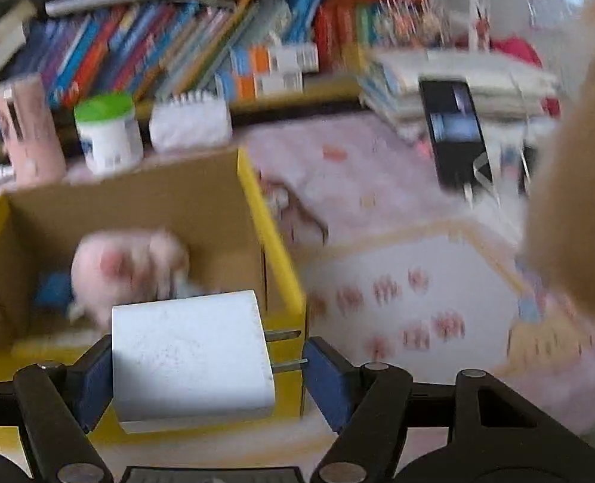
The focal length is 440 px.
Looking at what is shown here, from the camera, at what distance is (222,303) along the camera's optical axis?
0.130 meters

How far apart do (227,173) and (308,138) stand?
30.6 centimetres

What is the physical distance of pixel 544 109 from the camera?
0.594 meters

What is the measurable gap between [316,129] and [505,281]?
1.341ft

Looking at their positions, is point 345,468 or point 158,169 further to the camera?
point 158,169

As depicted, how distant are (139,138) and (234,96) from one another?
0.615 feet

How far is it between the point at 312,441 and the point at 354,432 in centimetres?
24.5

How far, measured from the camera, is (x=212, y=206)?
41.8cm

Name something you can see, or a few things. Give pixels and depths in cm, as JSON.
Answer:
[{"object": "white charger", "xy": [191, 356], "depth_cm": 11.8}]

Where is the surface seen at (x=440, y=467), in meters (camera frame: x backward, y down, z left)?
(-0.060, 0.034, -0.024)

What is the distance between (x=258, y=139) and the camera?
0.683 meters

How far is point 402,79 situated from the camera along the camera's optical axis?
576 millimetres

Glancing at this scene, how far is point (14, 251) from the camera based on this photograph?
13.88 inches

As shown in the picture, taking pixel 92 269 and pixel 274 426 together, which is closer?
pixel 274 426

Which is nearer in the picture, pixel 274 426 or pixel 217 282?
pixel 274 426

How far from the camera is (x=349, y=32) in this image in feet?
2.626

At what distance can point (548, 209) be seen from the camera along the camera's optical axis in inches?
15.83

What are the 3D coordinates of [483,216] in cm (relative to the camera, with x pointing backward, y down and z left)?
(-50.8, -3.0, -22.8)
